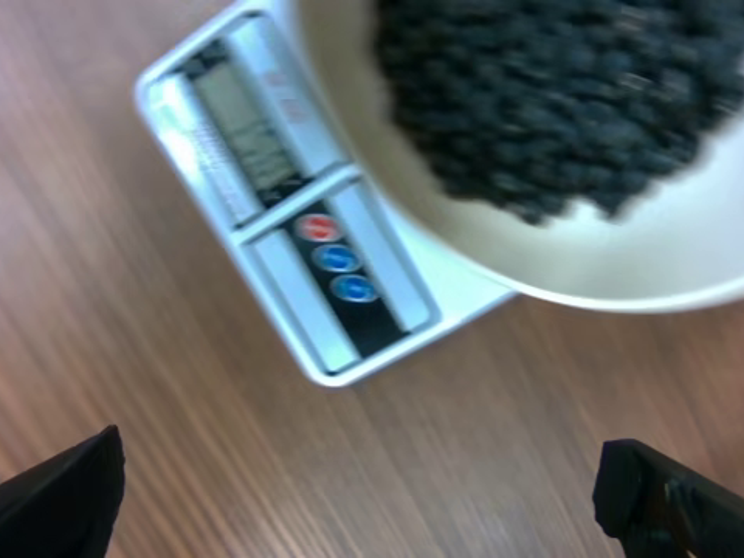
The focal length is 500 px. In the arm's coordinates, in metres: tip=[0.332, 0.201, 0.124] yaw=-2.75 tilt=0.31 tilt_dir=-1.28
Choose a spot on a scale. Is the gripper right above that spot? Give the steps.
Scale: at (365, 289)
Spot straight below the gripper: (360, 328)
Gap right in the image ≈ 0.001 m
Gap up in the image ≈ 0.017 m
Image right, in the arm's axes = (cos(yaw), sin(yaw)) = (cos(-2.75), sin(-2.75)) = (-0.924, -0.382)
Image up, in the arm's axes = (-sin(yaw), cos(yaw)) = (0.382, -0.924)
Move = gap right × image right + gap up × image up = 0.001 × (-0.924, -0.382) + 0.017 × (0.382, -0.924) = (0.006, -0.016) m
Goal = tip + move = (0.332, 0.201) + (0.006, -0.016) = (0.338, 0.185) m
Distance to move = √(0.006² + (-0.016)²) = 0.017 m
Lined up (within 0.02 m)? 0.017 < 0.02, so yes
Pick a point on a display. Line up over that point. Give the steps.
Display: at (254, 144)
Spot straight below the gripper: (360, 328)
Gap right in the image ≈ -0.043 m
Gap up in the image ≈ 0.075 m
Image right, in the arm's axes = (cos(yaw), sin(yaw)) = (cos(-2.75), sin(-2.75)) = (-0.924, -0.382)
Image up, in the arm's axes = (-sin(yaw), cos(yaw)) = (0.382, -0.924)
Move = gap right × image right + gap up × image up = -0.043 × (-0.924, -0.382) + 0.075 × (0.382, -0.924) = (0.068, -0.053) m
Goal = tip + move = (0.332, 0.201) + (0.068, -0.053) = (0.400, 0.148) m
Distance to move = √(0.068² + (-0.053)²) = 0.086 m
Lined up already (within 0.02 m)? 0.086 ≥ 0.02, so no
